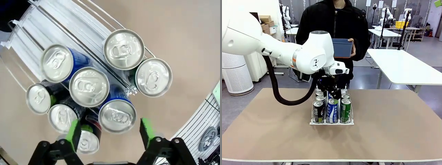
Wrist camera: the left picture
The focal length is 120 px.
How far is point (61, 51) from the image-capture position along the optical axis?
0.151 m

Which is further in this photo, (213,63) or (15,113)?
(15,113)

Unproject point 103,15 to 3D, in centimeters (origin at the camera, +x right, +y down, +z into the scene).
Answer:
(-1.8, -16.5, 27.0)

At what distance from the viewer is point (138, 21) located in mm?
274

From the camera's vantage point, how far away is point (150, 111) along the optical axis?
1.018 feet

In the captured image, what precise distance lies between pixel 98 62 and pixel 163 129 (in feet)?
0.855

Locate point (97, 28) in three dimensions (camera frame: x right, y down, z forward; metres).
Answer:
(-0.032, -0.130, 0.271)

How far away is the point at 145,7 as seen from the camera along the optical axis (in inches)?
10.53

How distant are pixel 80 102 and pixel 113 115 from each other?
4.7cm

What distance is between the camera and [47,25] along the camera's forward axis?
0.883 feet

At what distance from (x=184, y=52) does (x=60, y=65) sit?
11.91 inches

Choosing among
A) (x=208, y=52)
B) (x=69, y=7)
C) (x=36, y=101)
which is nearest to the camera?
(x=36, y=101)

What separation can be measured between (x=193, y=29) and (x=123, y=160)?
1.465ft

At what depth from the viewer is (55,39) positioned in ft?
0.903

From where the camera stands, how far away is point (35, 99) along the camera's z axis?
0.590 feet

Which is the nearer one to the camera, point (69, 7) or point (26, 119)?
point (69, 7)

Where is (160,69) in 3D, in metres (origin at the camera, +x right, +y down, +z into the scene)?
(0.066, -0.019, 0.153)

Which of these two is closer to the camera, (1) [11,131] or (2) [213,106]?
(1) [11,131]

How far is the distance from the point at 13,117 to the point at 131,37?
0.429m

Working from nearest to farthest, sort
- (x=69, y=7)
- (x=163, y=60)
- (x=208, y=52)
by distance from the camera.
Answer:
(x=163, y=60), (x=69, y=7), (x=208, y=52)

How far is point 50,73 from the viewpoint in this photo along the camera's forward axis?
15.5 centimetres

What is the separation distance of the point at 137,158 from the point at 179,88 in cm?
24.9

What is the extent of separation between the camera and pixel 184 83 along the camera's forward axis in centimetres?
29.9
